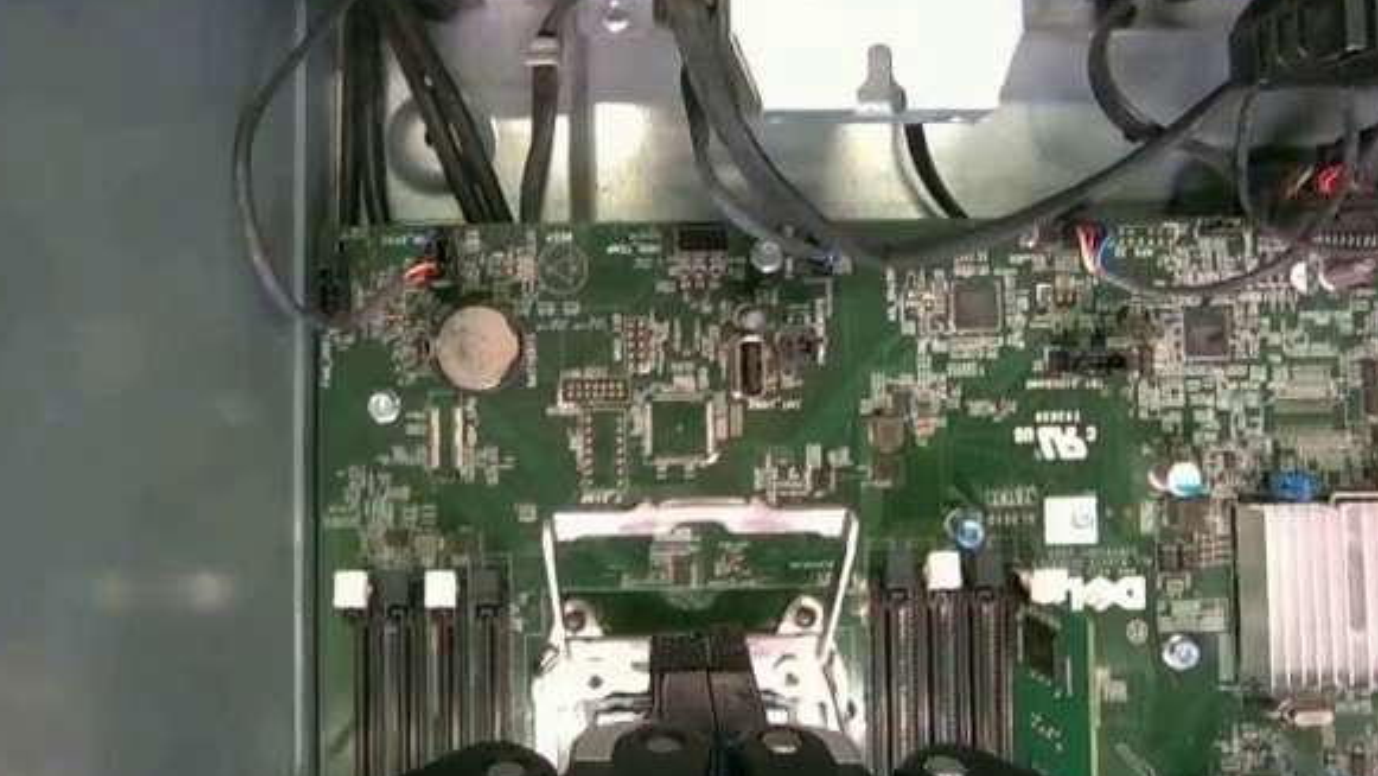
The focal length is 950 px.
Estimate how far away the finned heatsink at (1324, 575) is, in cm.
22.4
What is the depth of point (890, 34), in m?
0.153
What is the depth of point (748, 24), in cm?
15.3
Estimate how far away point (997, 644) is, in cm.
22.4
